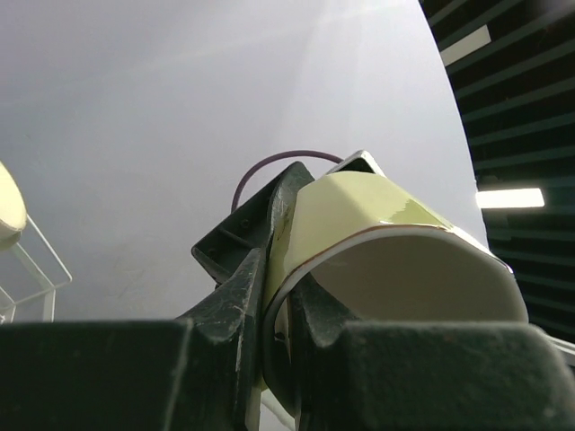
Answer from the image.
please estimate depth for the spot at pixel (280,64)
Say it as you would aloud. -> twenty-seven inches
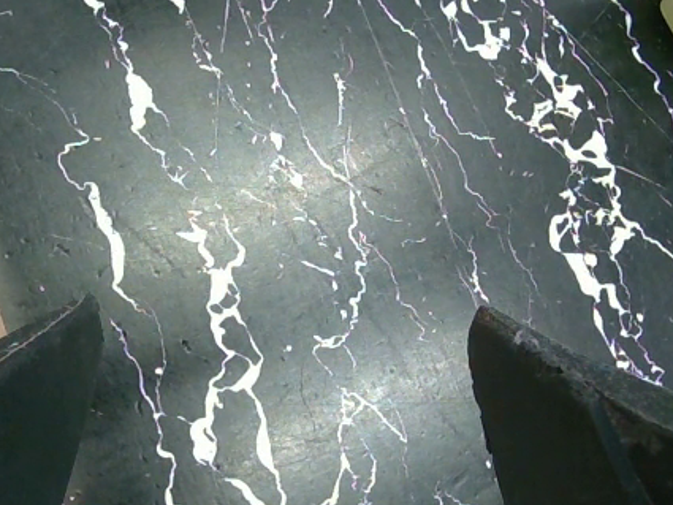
please estimate depth for the spot at pixel (616,477)
Say it as you would aloud. -> three inches
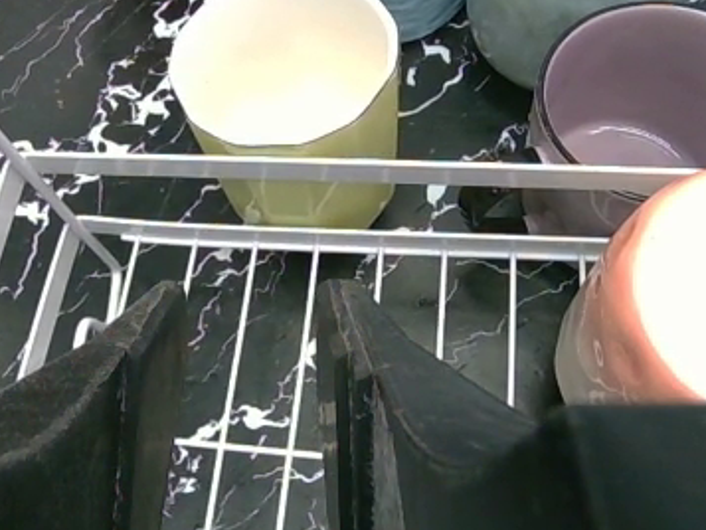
please estimate depth for the spot at pixel (422,398)
Say it as you would aloud. -> three inches
